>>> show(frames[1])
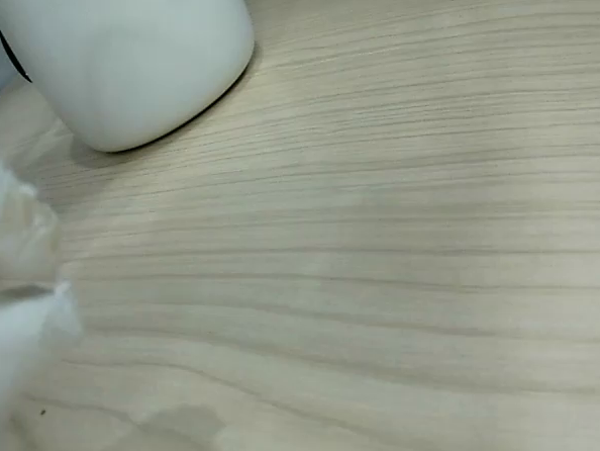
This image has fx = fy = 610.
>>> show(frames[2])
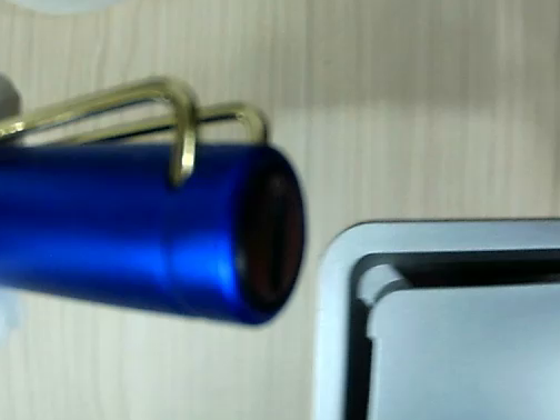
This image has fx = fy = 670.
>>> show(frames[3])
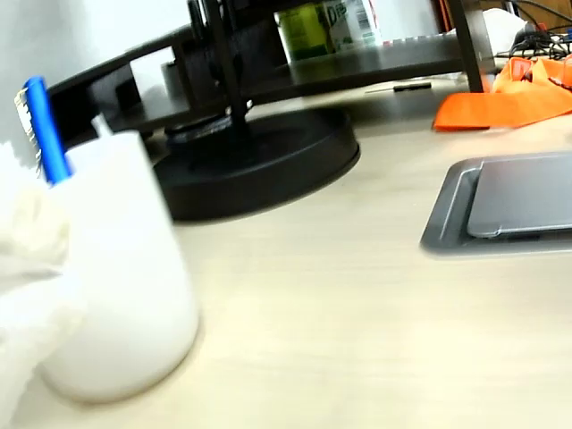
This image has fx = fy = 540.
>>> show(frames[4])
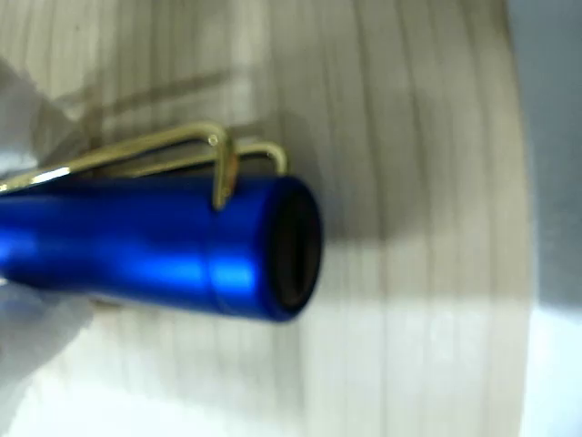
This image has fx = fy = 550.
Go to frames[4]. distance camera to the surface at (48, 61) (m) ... 0.070
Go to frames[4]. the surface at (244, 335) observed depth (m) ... 0.061
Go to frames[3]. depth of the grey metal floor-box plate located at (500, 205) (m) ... 0.222
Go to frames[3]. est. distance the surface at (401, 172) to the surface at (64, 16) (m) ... 0.582
